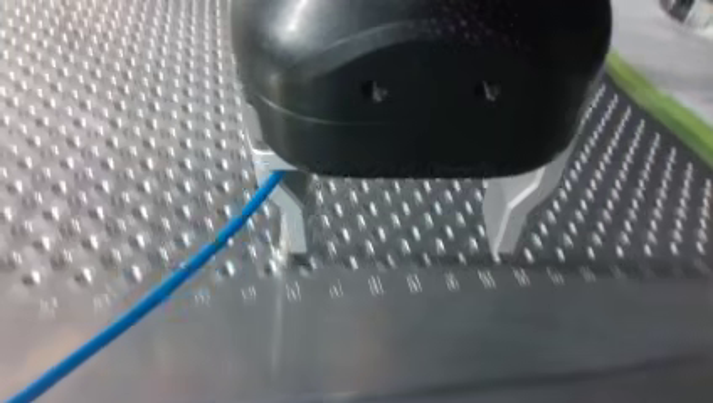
Question: Find the real distance, not the image one, between the spot at [219, 257] and the spot at [19, 89].
Answer: 194 millimeters

Question: please estimate depth for the spot at [219, 257]
Answer: 243 millimeters

Question: How far from the spot at [626, 326] is the spot at [170, 140]?
Answer: 270 millimeters

Question: So how far is the spot at [370, 276] from the spot at [663, 371]?
Answer: 142 millimeters

Question: Could you check which is nearer to the camera, the spot at [36, 370] or the spot at [19, 89]?
Answer: the spot at [36, 370]

